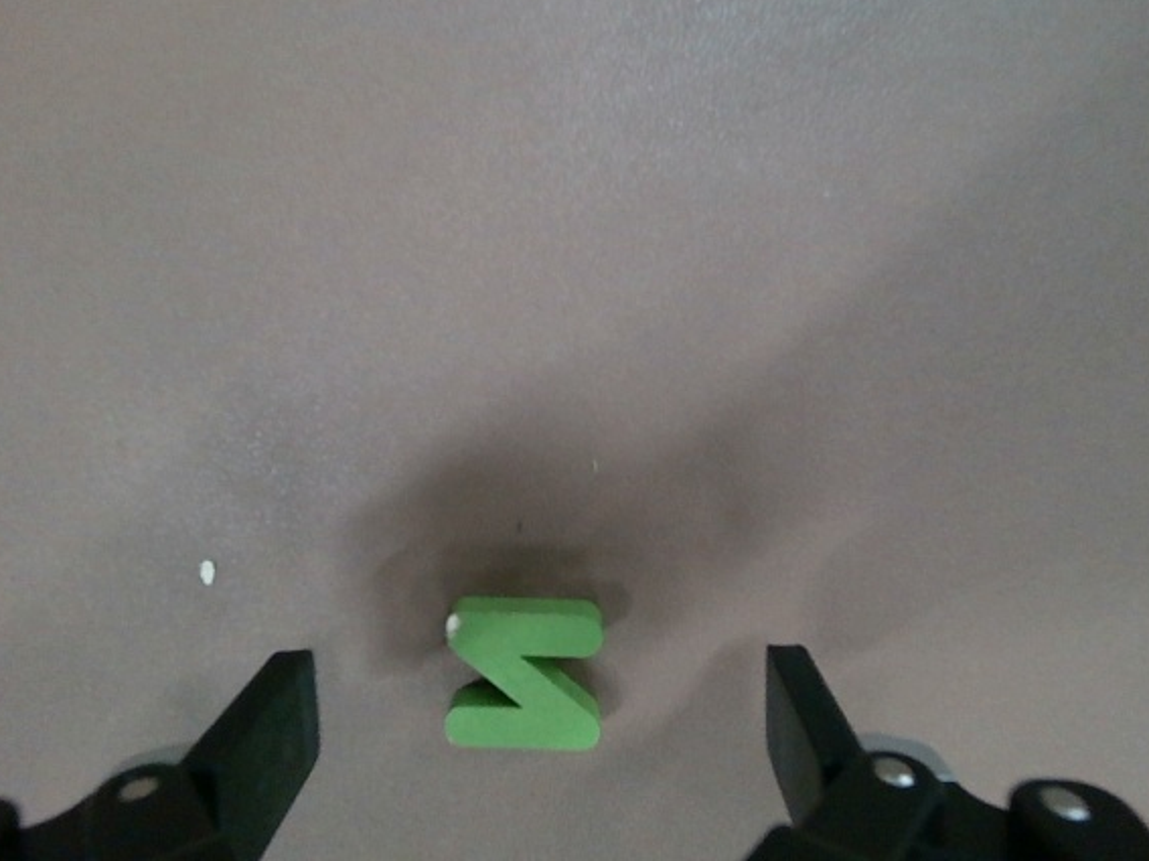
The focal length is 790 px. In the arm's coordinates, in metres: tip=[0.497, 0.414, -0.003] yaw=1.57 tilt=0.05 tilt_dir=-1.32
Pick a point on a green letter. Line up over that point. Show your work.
Green letter: pixel (531, 708)
Where the gripper would land: (540, 663)
Error right in the picture: about -0.001 m
Error up in the picture: about -0.008 m
Picture right, in the arm's axes = (cos(yaw), sin(yaw)) = (cos(1.57), sin(1.57)) = (0.001, 1.000)
Picture up, in the arm's axes = (-sin(yaw), cos(yaw)) = (-1.000, 0.001)
Move = error right * picture right + error up * picture up = -0.001 * (0.001, 1.000) + (-0.008) * (-1.000, 0.001) = (0.008, -0.001) m
Goal = tip + move = (0.497, 0.414) + (0.008, -0.001) = (0.505, 0.413) m
Length of the move = sqrt(0.008^2 + (-0.001)^2) = 0.008 m
Already lined up (within 0.02 m)? 0.008 < 0.02, so yes
